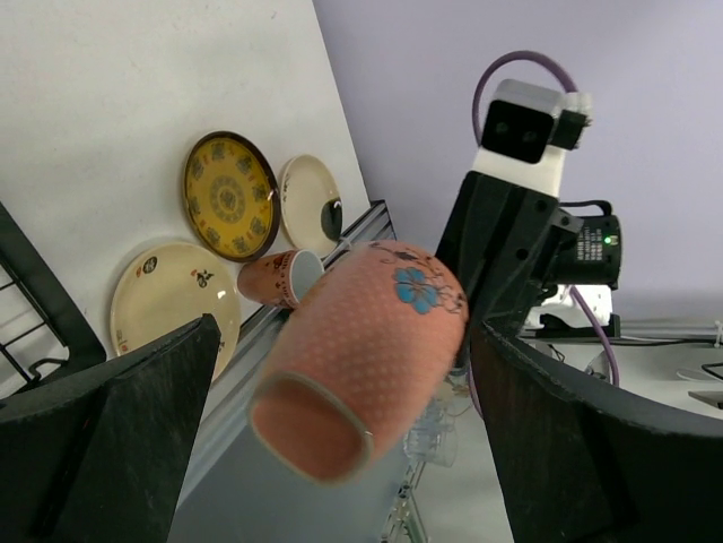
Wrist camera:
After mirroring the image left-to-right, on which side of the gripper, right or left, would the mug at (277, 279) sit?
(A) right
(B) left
(A) right
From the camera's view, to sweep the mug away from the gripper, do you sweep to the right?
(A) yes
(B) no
(B) no
